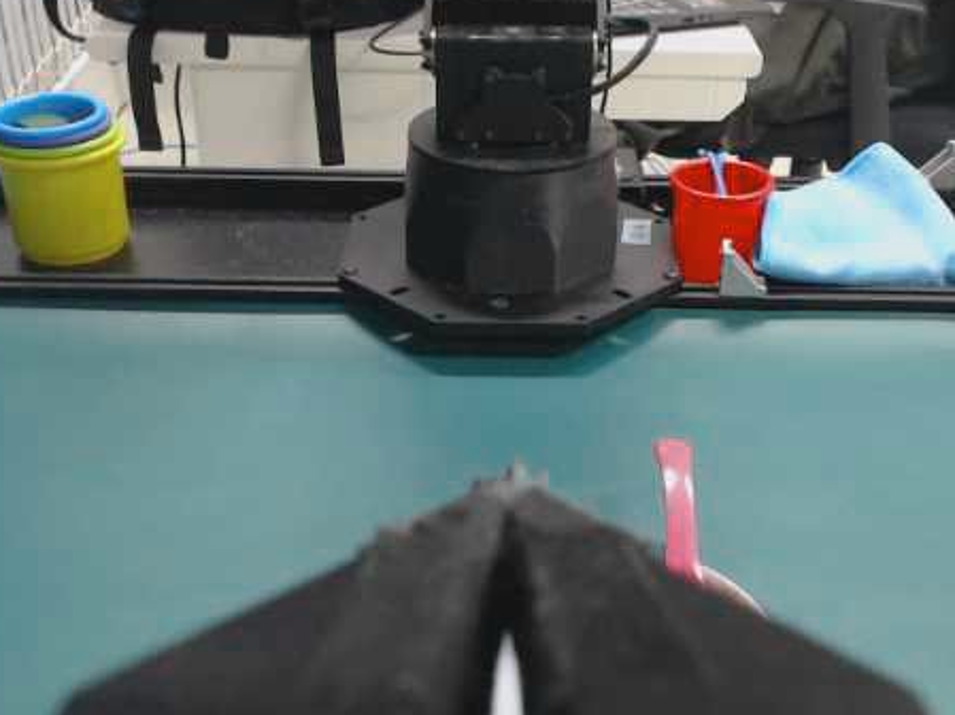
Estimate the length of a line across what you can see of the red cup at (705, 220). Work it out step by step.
Actual size ~ 5.3 cm
Edges: (673, 220), (762, 220)
Size in the image = 762 - 673 = 89 px
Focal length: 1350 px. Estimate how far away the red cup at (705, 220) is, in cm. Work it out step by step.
Depth = focal length * actual size / size in the image = 1350 * 5.3 / 89 = 80.4 cm
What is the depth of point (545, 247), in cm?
72.9
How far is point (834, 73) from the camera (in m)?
1.82
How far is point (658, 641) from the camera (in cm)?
8.0
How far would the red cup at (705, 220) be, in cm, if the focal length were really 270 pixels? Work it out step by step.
Depth = focal length * actual size / size in the image = 270 * 5.3 / 89 = 16.1 cm
